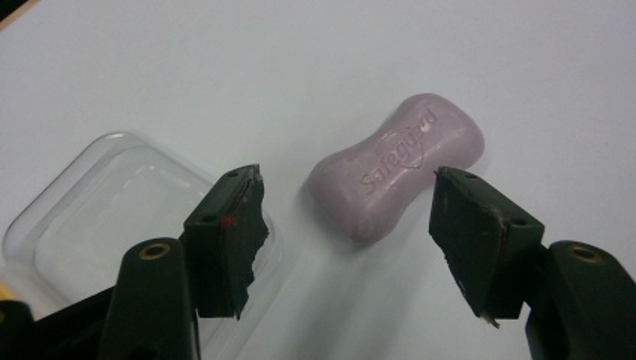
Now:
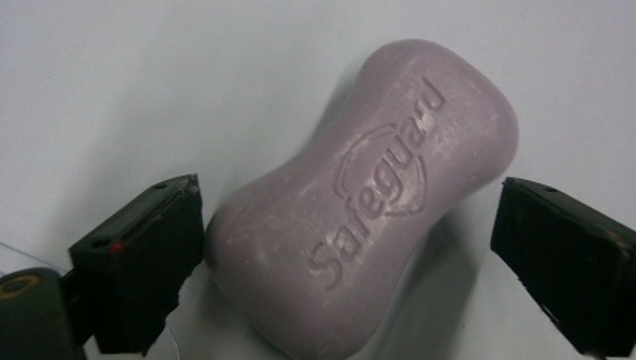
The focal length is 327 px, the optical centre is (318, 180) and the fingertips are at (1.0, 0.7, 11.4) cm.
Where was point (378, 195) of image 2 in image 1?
[397, 157]
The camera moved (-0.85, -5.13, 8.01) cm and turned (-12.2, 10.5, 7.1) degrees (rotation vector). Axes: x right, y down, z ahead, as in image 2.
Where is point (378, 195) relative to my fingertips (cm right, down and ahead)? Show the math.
Match in image 1: (397, 157)
Lens distortion: small
With the camera's turn undone = (397, 157) rotated by (12.2, -10.5, -7.1) degrees = (330, 80)
Disparity in y = 80 − 195 = -115 px
Pixels from centre = 80 − 180 = -100 px
Depth = (focal length × move down − pixels from centre × move ahead) / disparity = (327 × (-5.13) − (-100) × 8.01) / (-115) = (-1677.51 − (-801)) / (-115) = -876.51 / (-115) = 7.6 cm
Right of the camera = (x − centre x) × depth / focal length = (378 − 318) × 7.6 / 327 = 1.4 cm
Down from the camera = (y − centre y) × depth / focal length = (195 − 180) × 7.6 / 327 = 0.3 cm
From the fingertips = (right, down, depth) − fingertips = (1.4, 0.3, 7.6) − (1.0, 0.7, 11.4) = (0.4, -0.4, -3.8) cm
Between the fingers? maybe
